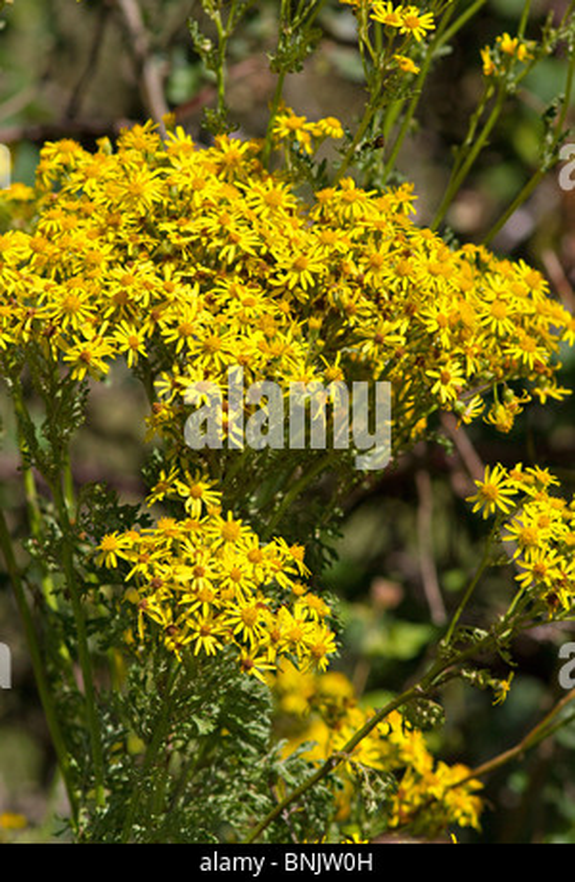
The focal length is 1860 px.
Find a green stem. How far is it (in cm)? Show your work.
Location: (79, 639)
Edges: (56, 482), (102, 804)
Size in pixels = √((102 − 56)² + (804 − 482)²) = 325 px
Physical size ≈ 12.3 cm
Distance from the camera = focal length × physical size / size in pixels = 1860 × 12.3 / 325 = 70.4 cm
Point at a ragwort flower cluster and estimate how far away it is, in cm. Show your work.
Location: (376, 752)
Edges: (275, 679), (478, 827)
Size in pixels = √((478 − 275)² + (827 − 679)²) = 251 px
Physical size ≈ 10.8 cm
Distance from the camera = focal length × physical size / size in pixels = 1860 × 10.8 / 251 = 80.0 cm
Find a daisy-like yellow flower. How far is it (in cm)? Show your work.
Location: (493, 491)
Edges: (483, 516), (503, 468)
Size in pixels = √((503 − 483)² + (516 − 468)²) = 52 px
Physical size ≈ 1.9 cm
Distance from the camera = focal length × physical size / size in pixels = 1860 × 1.9 / 52 = 68.0 cm
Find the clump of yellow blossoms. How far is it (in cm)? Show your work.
Location: (223, 591)
Edges: (102, 541), (334, 641)
Size in pixels = √((334 − 102)² + (641 − 541)²) = 253 px
Physical size ≈ 8.7 cm
Distance from the camera = focal length × physical size / size in pixels = 1860 × 8.7 / 253 = 64.0 cm
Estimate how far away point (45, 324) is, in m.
0.657
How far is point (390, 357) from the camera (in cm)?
66.9
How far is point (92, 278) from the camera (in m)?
0.659
